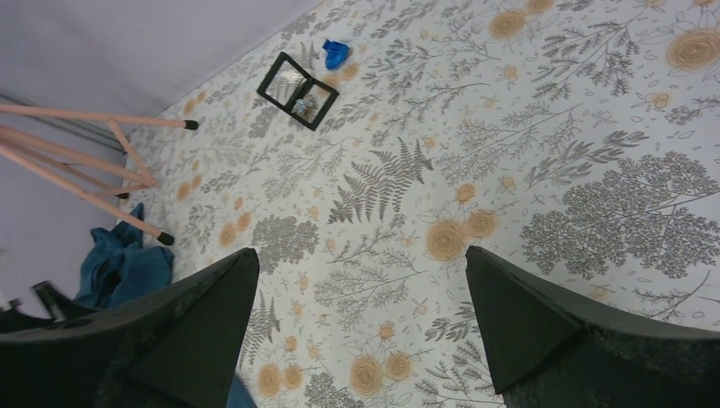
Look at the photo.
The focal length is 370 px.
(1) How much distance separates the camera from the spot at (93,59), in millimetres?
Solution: 710 mm, roughly.
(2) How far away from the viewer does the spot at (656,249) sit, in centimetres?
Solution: The depth is 29.7 cm.
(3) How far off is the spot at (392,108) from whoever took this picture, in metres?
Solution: About 0.484 m from the camera.
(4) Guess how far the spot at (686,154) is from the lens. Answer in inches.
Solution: Maybe 11.9 in.
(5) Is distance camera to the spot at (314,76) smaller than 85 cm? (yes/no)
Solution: yes
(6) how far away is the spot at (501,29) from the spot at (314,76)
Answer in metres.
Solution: Roughly 0.288 m in a straight line.
